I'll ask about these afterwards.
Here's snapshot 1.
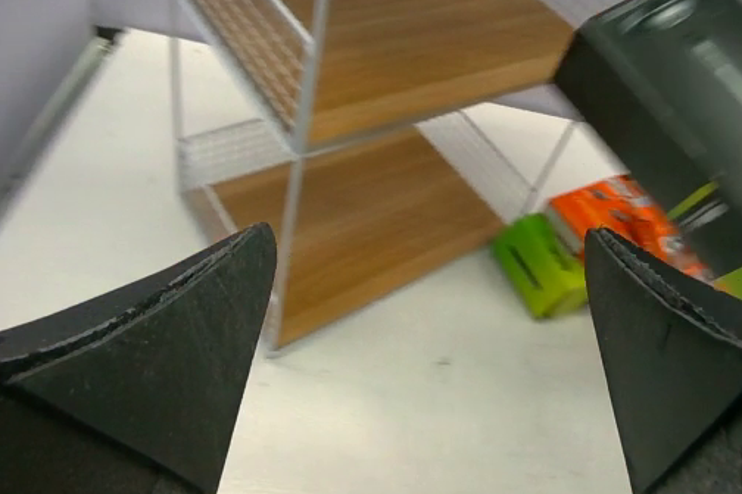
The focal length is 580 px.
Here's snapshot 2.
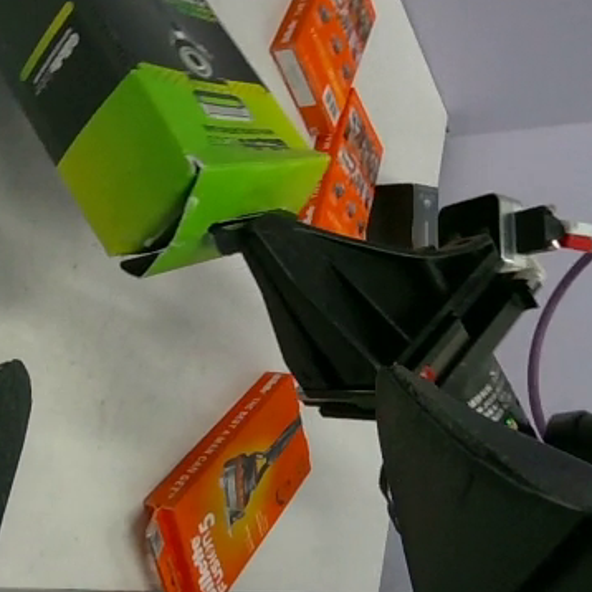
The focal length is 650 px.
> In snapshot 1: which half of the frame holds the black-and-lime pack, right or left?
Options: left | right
right
